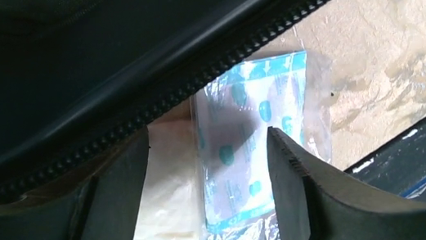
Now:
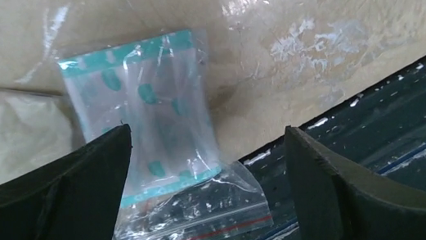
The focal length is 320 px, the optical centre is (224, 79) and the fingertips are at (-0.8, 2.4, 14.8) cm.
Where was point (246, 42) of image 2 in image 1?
[376, 72]
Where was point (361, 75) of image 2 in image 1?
out of view
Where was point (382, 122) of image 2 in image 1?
out of view
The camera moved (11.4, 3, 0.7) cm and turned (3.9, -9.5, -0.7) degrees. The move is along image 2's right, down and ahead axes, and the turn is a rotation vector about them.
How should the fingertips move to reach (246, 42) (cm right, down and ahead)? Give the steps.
In image 1: (376, 72)
Lens distortion: small
Corrected for the turn = (376, 72) rotated by (-3.9, 9.5, 0.7) degrees = (447, 97)
Shift in x = 447 - 246 = 201 px
Pixels from centre = 447 - 224 = 223 px
Depth = (focal length × move right - pixels from centre × move ahead) / shift = (320 × 11.4 - 223 × 0.7) / 201 = (3648 - 156.1) / 201 = 3491.9 / 201 = 17.4 cm
Right of the camera = (x - centre x) × depth / focal length = (246 - 224) × 17.4 / 320 = 1.2 cm
Down from the camera = (y - centre y) × depth / focal length = (42 - 79) × 17.4 / 320 = -2.0 cm
Offset = (right, down, depth) - fingertips = (1.2, -2.0, 17.4) - (-0.8, 2.4, 14.8) = (2.0, -4.4, 2.6) cm
Between the fingers? no
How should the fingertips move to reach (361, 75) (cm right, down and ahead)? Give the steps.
In image 1: out of view, so can't triangulate
Depth ≈ 19.4 cm
Right of the camera = (x - centre x) × depth / focal length = (361 - 224) × 19.4 / 320 = 8.3 cm
Down from the camera = (y - centre y) × depth / focal length = (75 - 79) × 19.4 / 320 = -0.2 cm
Offset = (right, down, depth) - fingertips = (8.3, -0.2, 19.4) - (-0.8, 2.4, 14.8) = (9.1, -2.6, 4.6) cm
Between the fingers? no
